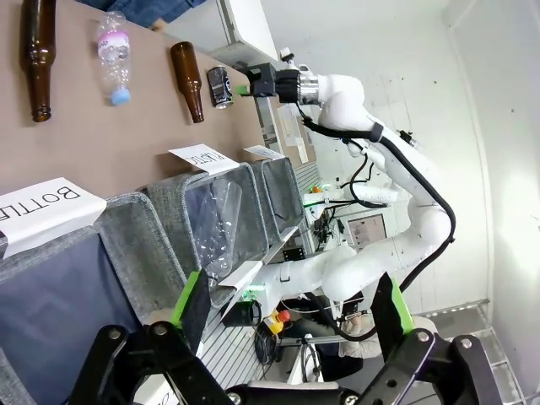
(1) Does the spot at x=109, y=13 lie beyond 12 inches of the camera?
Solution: Yes.
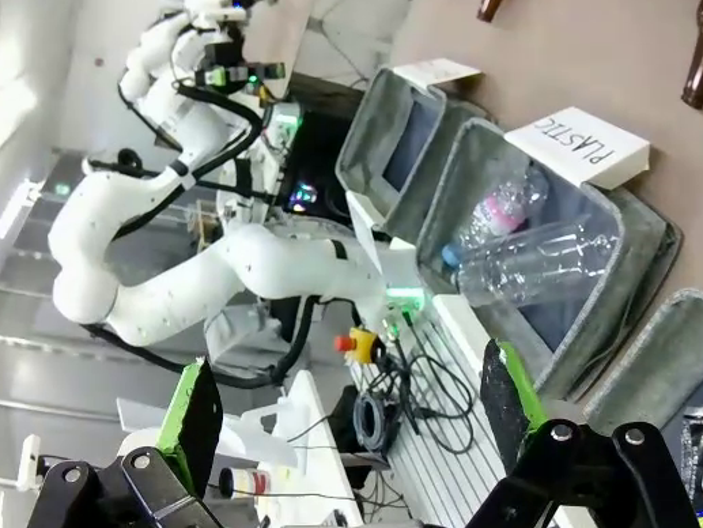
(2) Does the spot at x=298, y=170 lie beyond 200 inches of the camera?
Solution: No.
